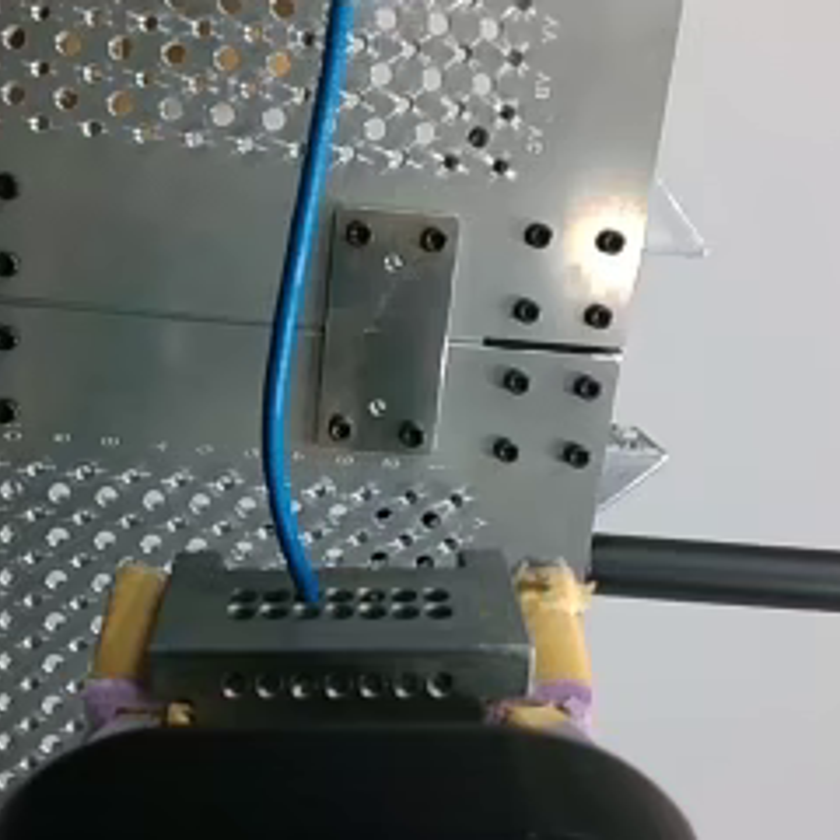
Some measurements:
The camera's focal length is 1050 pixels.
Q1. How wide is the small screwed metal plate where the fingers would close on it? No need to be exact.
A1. 49mm

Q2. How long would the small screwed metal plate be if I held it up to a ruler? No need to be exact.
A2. 97mm

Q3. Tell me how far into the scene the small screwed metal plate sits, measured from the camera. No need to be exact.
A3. 429mm

